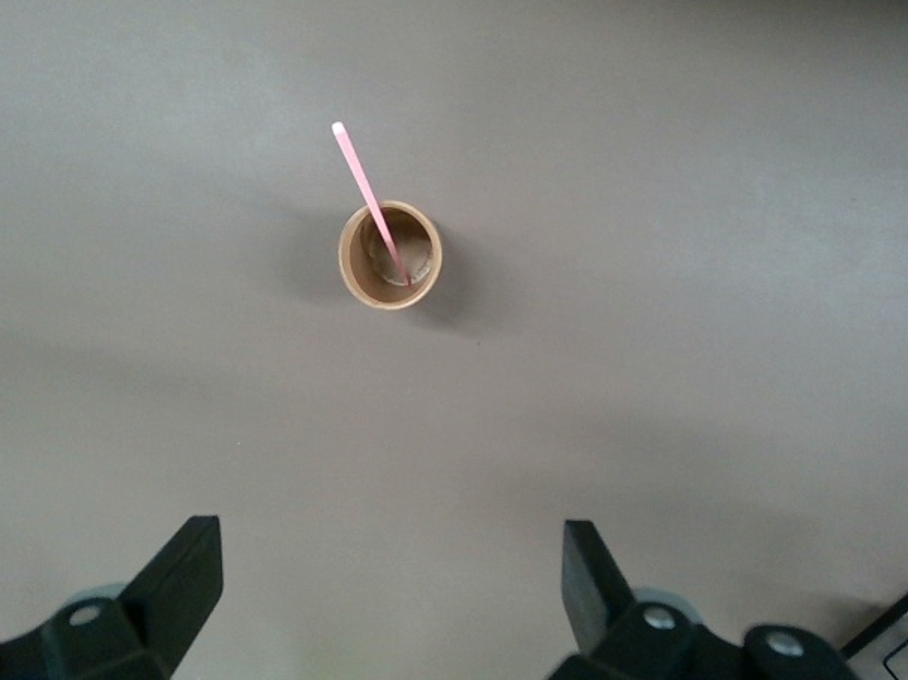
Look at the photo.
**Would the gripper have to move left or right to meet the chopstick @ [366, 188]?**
left

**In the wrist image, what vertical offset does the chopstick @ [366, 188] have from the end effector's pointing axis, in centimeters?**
12.5 up

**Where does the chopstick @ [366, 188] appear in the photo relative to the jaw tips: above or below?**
above

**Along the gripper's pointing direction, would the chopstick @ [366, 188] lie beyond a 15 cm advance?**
yep

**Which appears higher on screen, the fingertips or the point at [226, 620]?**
the fingertips

